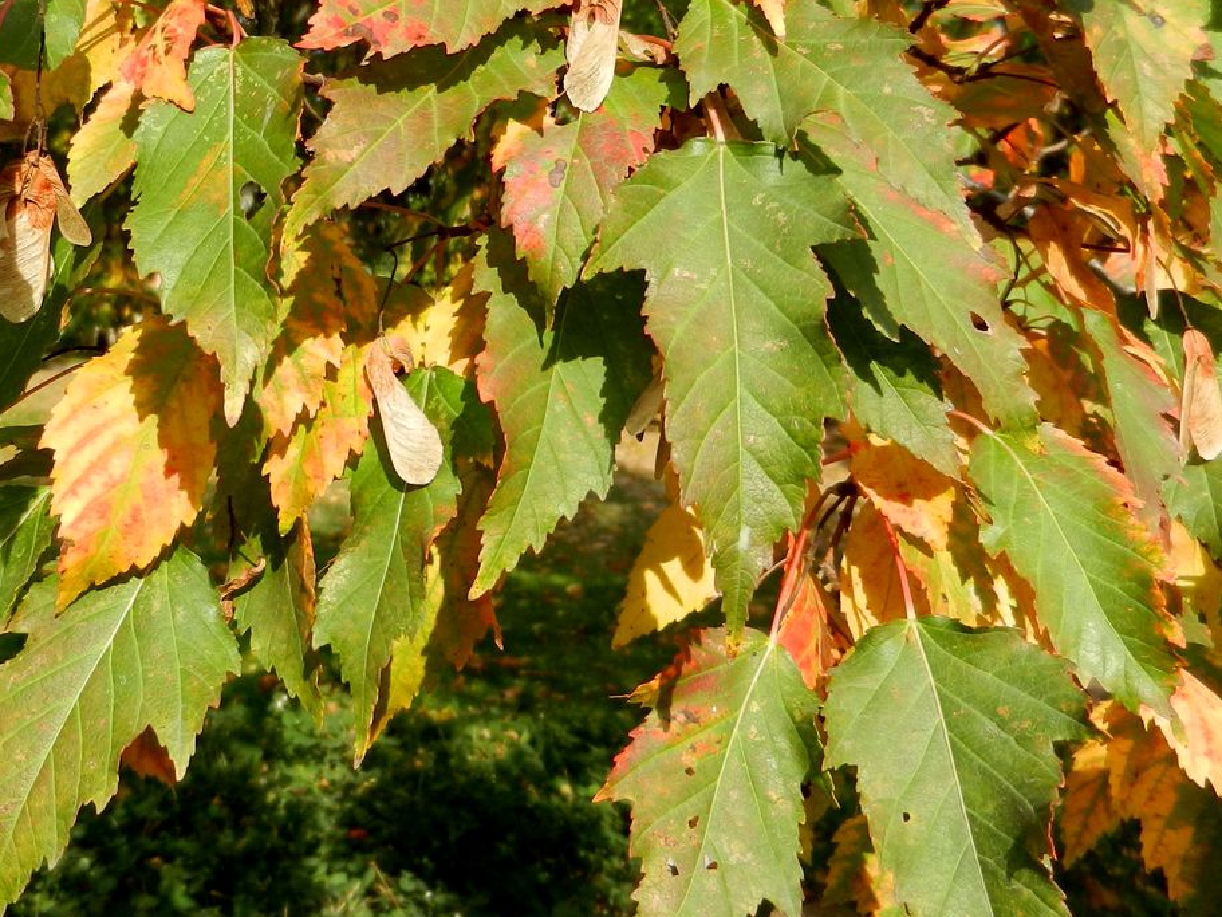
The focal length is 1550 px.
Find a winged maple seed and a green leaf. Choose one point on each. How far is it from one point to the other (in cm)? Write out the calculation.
Winged maple seed: pixel (23, 231), depth ~ 25.0 cm
Green leaf: pixel (736, 331), depth ~ 23.1 cm
Gap in the image plane ~ 11.4 cm
Depth gap = 25.0 - 23.1 = 1.9 cm
Straight-line distance = sqrt(gap in the image plane**2 + depth gap**2) = sqrt(11.4**2 + 1.9**2) = 11.6 cm
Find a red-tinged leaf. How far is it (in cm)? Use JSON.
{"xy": [964, 797], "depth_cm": 24.3}
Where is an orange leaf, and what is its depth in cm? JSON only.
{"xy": [131, 451], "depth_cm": 25.4}
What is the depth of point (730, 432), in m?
0.23
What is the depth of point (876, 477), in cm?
27.3
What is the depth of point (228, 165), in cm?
24.7
